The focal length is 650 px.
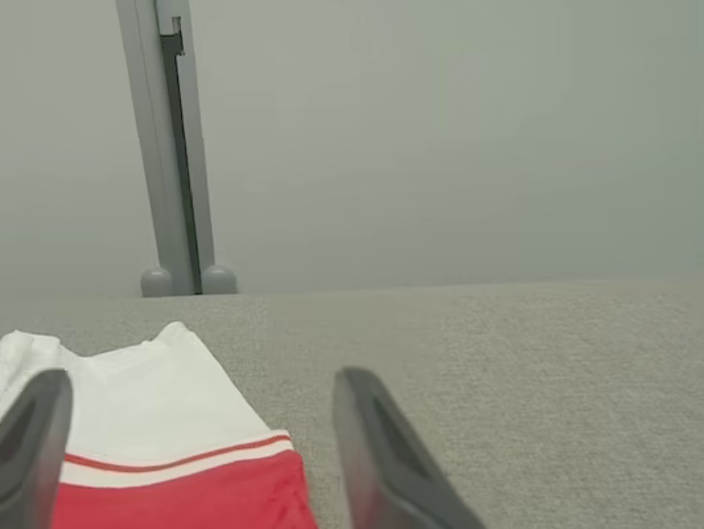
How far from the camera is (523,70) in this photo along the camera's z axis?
2.242 ft

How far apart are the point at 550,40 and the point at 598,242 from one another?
0.220 meters

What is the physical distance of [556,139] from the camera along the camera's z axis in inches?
28.14

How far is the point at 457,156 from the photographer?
2.342 feet

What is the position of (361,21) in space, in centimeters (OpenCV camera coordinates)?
(0.4, -22.6, 65.0)

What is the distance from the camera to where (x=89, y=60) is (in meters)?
0.635

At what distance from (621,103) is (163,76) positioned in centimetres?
44.3

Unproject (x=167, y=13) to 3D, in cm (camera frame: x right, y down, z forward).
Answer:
(-17.8, -24.3, 62.9)

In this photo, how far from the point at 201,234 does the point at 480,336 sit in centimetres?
44.3

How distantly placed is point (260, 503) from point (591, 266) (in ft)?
2.046

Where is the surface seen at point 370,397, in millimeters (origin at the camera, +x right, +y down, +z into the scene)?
(3, 20, 99)

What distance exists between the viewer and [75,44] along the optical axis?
0.627 m

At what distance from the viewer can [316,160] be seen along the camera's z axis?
2.306 ft

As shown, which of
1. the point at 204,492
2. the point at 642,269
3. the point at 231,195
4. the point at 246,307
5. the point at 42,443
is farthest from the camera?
the point at 642,269

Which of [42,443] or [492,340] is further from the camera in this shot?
[492,340]

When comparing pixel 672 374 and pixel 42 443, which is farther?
pixel 672 374

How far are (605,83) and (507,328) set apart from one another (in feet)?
1.355

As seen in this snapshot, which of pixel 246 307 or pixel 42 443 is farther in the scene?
pixel 246 307

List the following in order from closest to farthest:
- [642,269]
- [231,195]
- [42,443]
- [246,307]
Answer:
[42,443] → [246,307] → [231,195] → [642,269]

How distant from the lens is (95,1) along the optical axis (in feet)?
2.018

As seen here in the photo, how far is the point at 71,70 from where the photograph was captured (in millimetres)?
637

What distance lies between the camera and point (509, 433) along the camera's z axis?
0.284 metres

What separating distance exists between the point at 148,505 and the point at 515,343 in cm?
20.5
